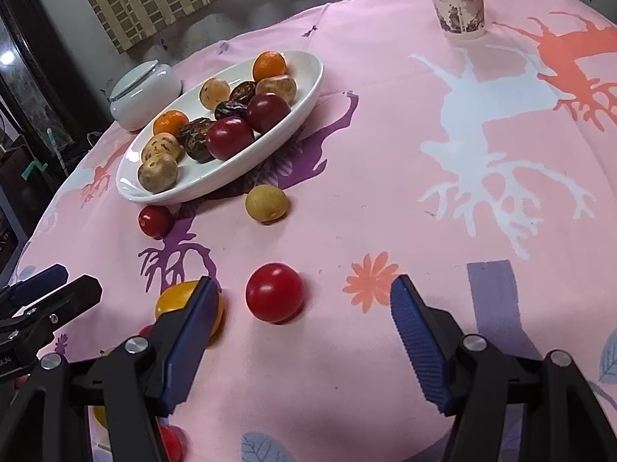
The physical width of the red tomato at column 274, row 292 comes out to 3.0 cm.
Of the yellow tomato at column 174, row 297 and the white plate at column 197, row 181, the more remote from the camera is the white plate.
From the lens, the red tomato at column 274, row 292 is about 15.4 cm away.
